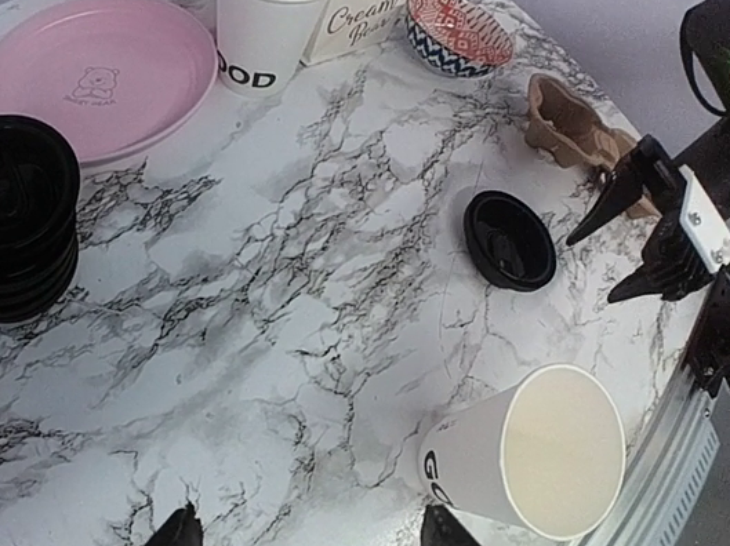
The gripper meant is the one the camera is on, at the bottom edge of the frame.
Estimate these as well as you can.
How far should the end effector advance along its axis to be level with the black lid at 2,184?
Roughly 0.15 metres.

Would the gripper still be short of the pink plate at 115,69 after advancing 0.16 metres in the direction it points?
Yep.

From the jaws, how far left or right is the black lid at 2,184?
Left: 0.17 metres.

Distance and direction, both horizontal and vertical, from the gripper's aim to the pink plate at 115,69?
Left: 0.16 metres and up: 0.11 metres.

